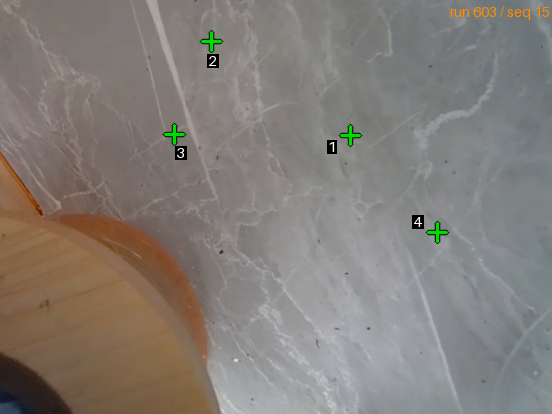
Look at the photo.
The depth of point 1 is 21 centimeters.
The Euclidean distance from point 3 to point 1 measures 7 centimeters.
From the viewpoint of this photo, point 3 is 20 centimeters away.
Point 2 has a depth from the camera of 20 centimeters.
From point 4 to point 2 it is 12 centimeters.
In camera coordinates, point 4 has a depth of 21 centimeters.
